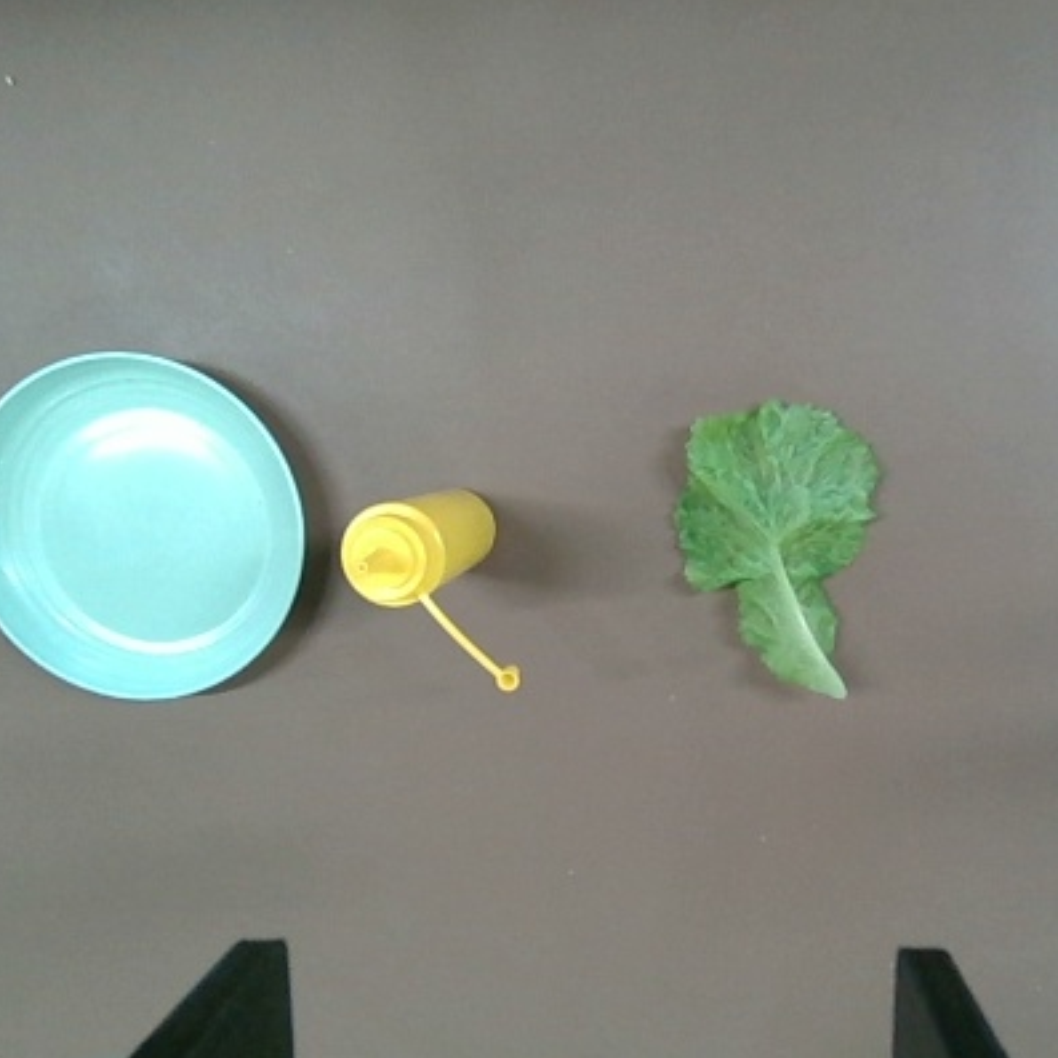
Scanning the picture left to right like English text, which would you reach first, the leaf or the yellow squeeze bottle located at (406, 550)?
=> the yellow squeeze bottle
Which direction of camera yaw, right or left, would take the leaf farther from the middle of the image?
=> left
